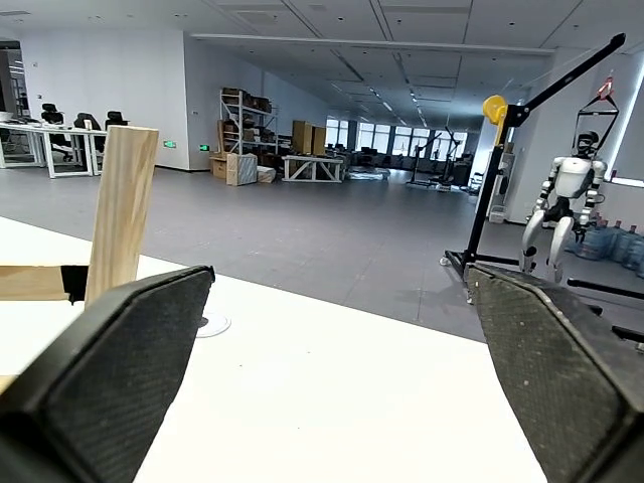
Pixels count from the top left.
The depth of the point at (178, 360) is 0.08 meters.
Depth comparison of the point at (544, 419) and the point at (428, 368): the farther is the point at (428, 368).
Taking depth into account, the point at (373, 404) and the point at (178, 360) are 0.27 meters apart.
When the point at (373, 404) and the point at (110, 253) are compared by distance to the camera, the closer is the point at (110, 253).
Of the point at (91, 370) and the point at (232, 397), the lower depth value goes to the point at (91, 370).
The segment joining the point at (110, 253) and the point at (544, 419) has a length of 0.26 meters.
